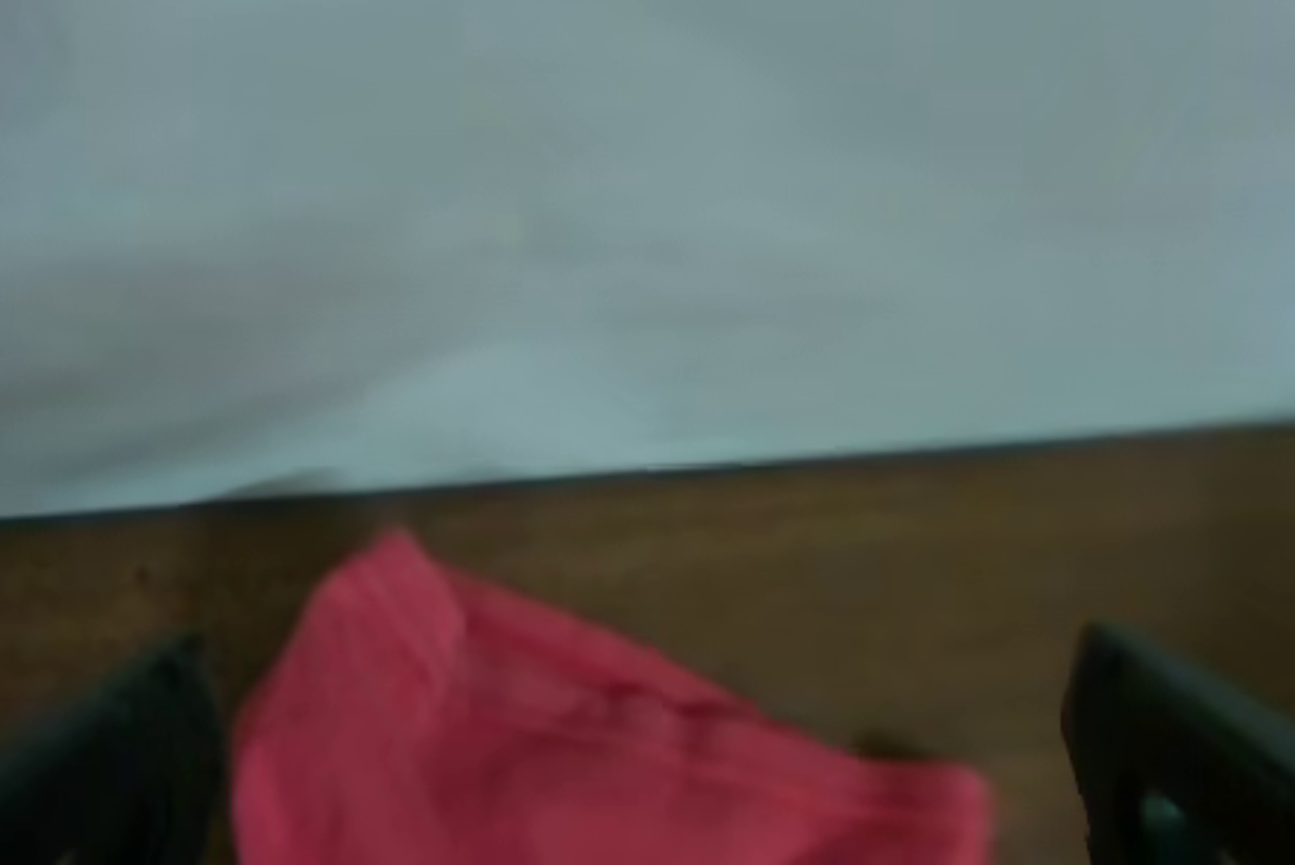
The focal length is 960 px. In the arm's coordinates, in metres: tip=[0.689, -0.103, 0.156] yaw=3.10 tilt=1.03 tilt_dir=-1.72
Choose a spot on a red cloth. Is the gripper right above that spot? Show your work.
Red cloth: pixel (467, 734)
Spot straight below the gripper: (522, 822)
Offset right in the picture ≈ -0.015 m
Offset up in the picture ≈ 0.018 m
Picture right, in the arm's axes = (cos(yaw), sin(yaw)) = (cos(3.10), sin(3.10)) = (-0.999, 0.042)
Picture up, in the arm's axes = (-sin(yaw), cos(yaw)) = (-0.042, -0.999)
Move = offset right × picture right + offset up × picture up = -0.015 × (-0.999, 0.042) + 0.018 × (-0.042, -0.999) = (0.014, -0.019) m
New position = tip + move = (0.689, -0.103) + (0.014, -0.019) = (0.703, -0.122) m
Distance to move = √(0.014² + (-0.019)²) = 0.024 m
Lined up (within 0.02 m)? 0.024 ≥ 0.02, so no
